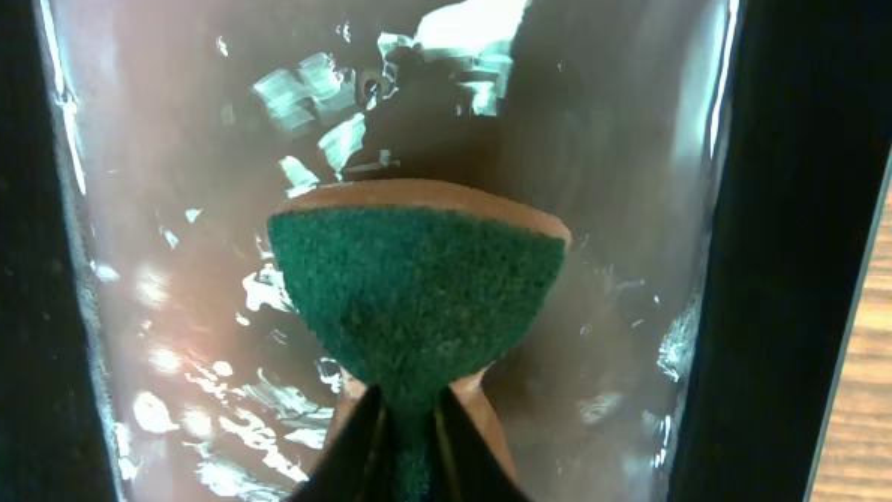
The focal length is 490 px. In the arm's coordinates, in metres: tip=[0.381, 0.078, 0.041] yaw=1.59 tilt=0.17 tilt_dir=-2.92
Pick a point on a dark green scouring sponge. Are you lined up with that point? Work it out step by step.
Dark green scouring sponge: pixel (420, 261)
Spot straight below the gripper: (406, 410)
Error right in the image ≈ 0.003 m
Error up in the image ≈ 0.033 m
Image right, in the arm's axes = (cos(yaw), sin(yaw)) = (cos(1.59), sin(1.59)) = (-0.019, 1.000)
Image up, in the arm's axes = (-sin(yaw), cos(yaw)) = (-1.000, -0.019)
Move = error right × image right + error up × image up = 0.003 × (-0.019, 1.000) + 0.033 × (-1.000, -0.019) = (-0.033, 0.002) m
Target = tip + move = (0.381, 0.078) + (-0.033, 0.002) = (0.348, 0.080) m
Distance to move = √((-0.033)² + 0.002²) = 0.033 m
Lined up (within 0.02 m)? 0.033 ≥ 0.02, so no
